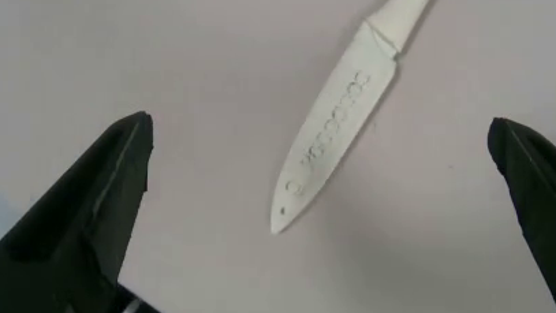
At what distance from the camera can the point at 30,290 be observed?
0.229 ft

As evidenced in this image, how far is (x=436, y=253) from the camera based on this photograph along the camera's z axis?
9.55 inches

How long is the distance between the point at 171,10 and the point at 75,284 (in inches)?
8.84

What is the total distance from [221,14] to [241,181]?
10.2 cm

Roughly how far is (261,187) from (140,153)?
14.4 centimetres

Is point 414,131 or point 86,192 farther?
point 414,131

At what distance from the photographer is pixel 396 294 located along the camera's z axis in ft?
0.80

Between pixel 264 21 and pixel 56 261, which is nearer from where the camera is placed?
pixel 56 261

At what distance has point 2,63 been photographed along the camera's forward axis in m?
0.28

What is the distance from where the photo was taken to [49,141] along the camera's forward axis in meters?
0.27

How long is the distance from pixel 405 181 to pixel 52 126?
0.695 ft

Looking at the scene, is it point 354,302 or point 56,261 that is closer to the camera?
point 56,261

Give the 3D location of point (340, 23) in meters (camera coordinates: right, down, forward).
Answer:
(0.037, -0.079, 0.259)

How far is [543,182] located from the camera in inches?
3.73

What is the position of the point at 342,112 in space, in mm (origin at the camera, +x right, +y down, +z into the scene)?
(35, -25, 245)

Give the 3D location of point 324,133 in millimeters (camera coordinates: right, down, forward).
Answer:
(26, -13, 247)

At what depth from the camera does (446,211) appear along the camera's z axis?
244 mm

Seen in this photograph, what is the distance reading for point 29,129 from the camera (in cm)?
27.5

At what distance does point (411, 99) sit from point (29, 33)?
23.9 cm

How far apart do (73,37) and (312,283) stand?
0.21 meters

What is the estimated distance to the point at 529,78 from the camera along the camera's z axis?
0.24m
